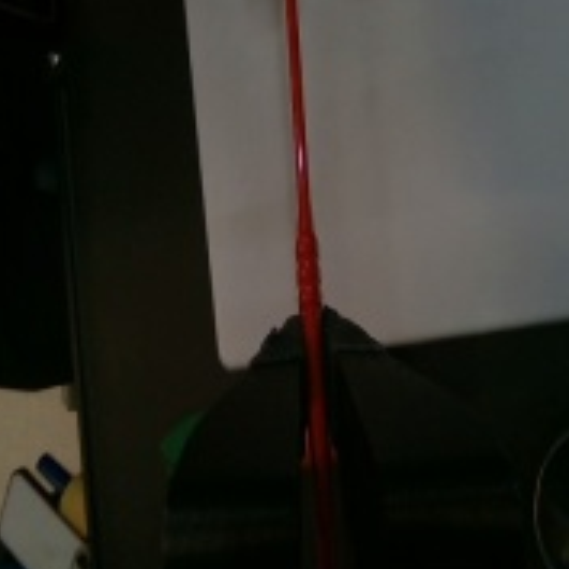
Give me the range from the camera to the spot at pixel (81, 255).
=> about 33.8 cm
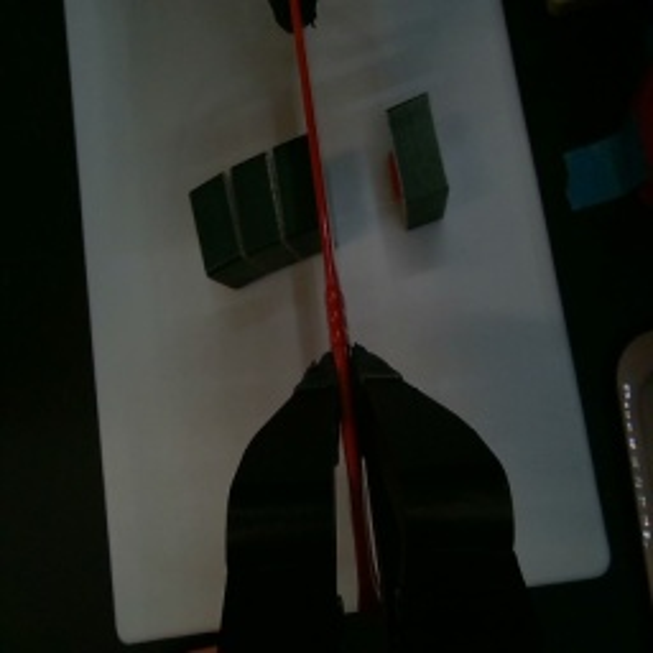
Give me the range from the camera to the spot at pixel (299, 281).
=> about 23.8 cm
